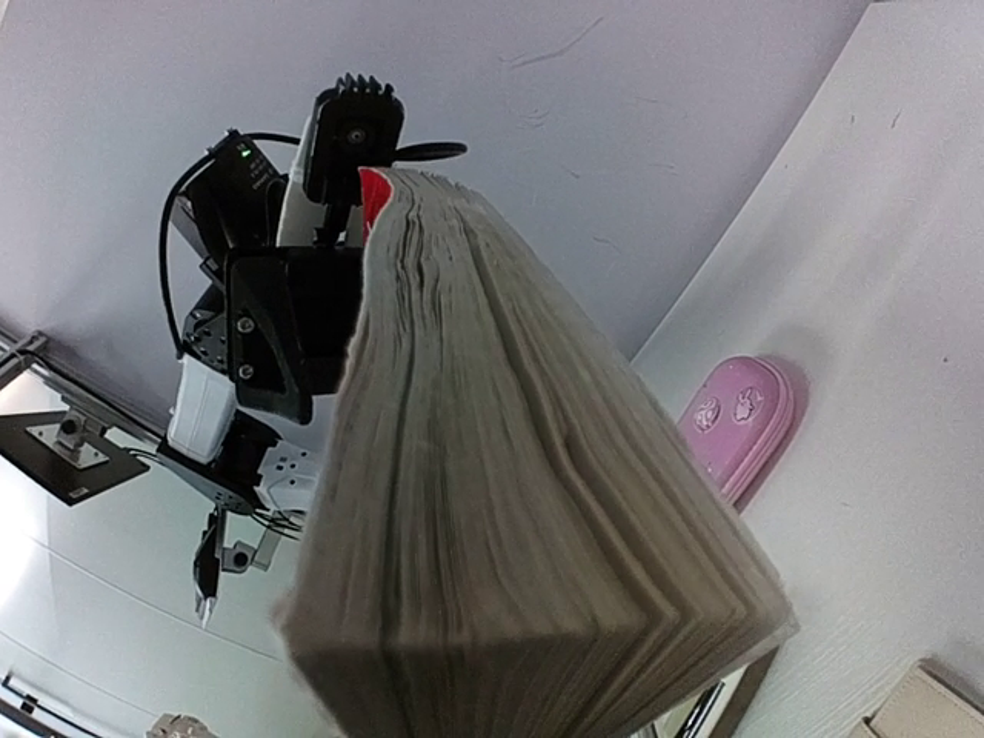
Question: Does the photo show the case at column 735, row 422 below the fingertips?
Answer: No.

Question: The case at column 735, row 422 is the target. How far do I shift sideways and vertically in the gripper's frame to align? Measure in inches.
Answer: The gripper should go 8 inches right and 4 inches down.

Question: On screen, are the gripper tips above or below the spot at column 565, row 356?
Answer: The gripper tips appear below the spot at column 565, row 356 in the image.

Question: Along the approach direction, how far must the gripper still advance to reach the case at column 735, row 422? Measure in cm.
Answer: 25 centimeters from the fingertips.

